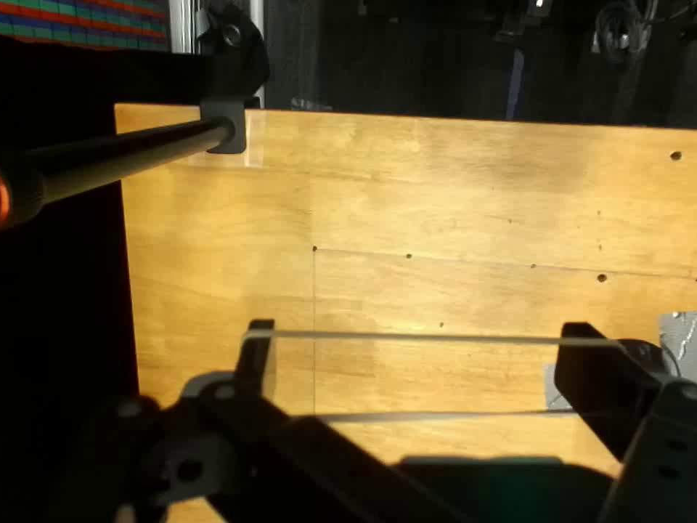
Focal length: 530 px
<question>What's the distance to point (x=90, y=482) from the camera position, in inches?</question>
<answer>3 inches</answer>
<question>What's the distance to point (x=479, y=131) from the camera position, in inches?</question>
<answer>21 inches</answer>
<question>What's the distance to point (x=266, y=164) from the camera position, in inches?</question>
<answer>22 inches</answer>
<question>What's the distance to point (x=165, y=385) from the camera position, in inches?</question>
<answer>26 inches</answer>
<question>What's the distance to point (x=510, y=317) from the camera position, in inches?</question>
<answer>23 inches</answer>
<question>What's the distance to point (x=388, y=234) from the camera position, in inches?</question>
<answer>23 inches</answer>
